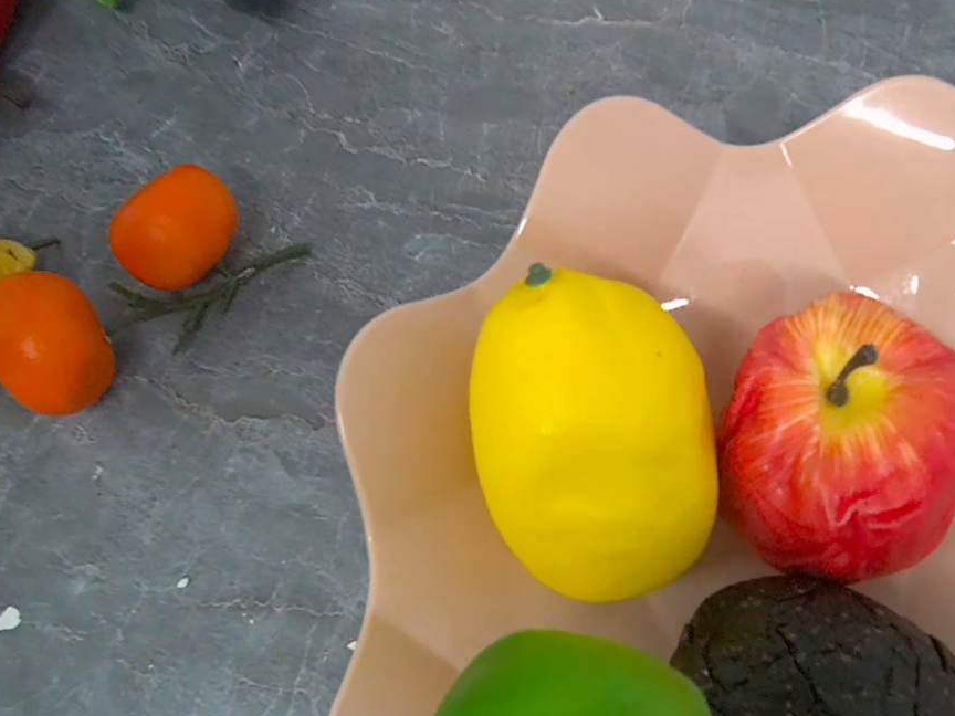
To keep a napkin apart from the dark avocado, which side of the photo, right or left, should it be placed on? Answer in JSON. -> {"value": "left"}
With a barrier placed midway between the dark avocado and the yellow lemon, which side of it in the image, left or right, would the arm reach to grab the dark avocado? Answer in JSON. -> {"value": "right"}
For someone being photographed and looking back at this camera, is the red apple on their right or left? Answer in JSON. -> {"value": "left"}
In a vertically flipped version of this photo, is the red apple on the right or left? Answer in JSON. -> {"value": "right"}
